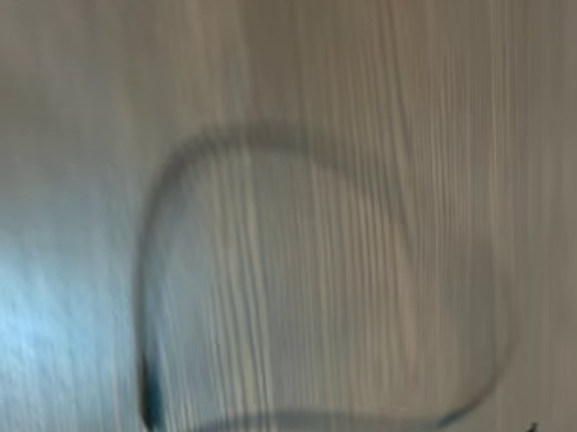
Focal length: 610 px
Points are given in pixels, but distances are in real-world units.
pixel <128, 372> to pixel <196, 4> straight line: 18.9cm.
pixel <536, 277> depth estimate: 51.1cm.
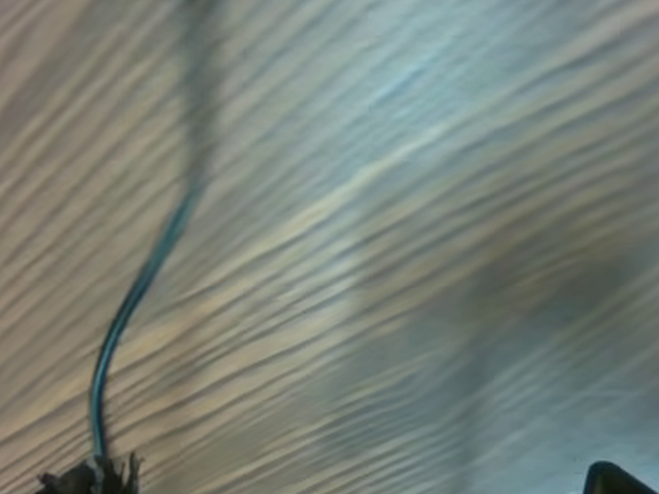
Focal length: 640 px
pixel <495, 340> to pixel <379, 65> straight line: 10.5cm.
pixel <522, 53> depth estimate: 21.0cm.
